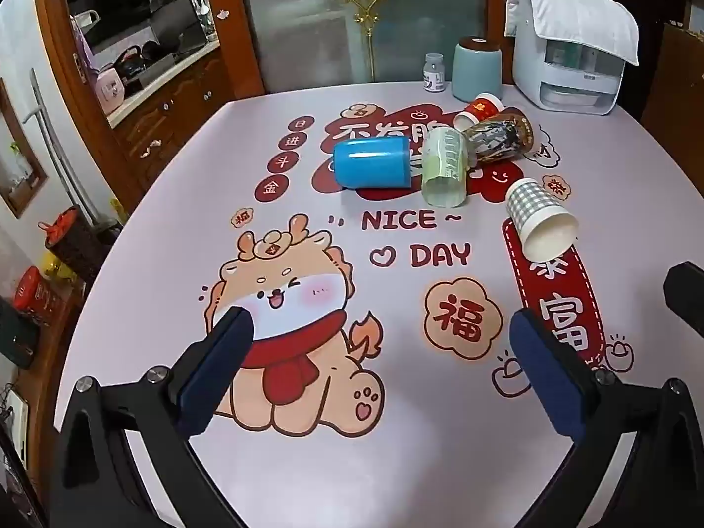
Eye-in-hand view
<question>Which side of the blue plastic cup at [378, 161], left or right in the camera view, faces away from the grey-checked paper cup at [540, 208]?</question>
<answer>left</answer>
<question>Is the claim 'the blue plastic cup at [378, 161] is nearer the camera than the small white bottle at [433, 68]' true?</question>
<answer>yes</answer>
<question>A person stands across from the camera looking straight at it. To that person, is the small white bottle at [433, 68] on the right or left side of the grey-checked paper cup at [540, 208]?</question>
<answer>right</answer>
<question>Which way should the wrist camera pan, left or right, to bring the brown lid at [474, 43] to the middle of the image?</question>
<answer>right</answer>
<question>If you cut the picture in two and binned the half with the brown lid, which half, right or left, did you bin?</question>
<answer>right</answer>
<question>If you ran a tape measure from the lens to each object, which of the grey-checked paper cup at [540, 208] or the brown lid would give the smaller reading?</question>
<answer>the grey-checked paper cup</answer>
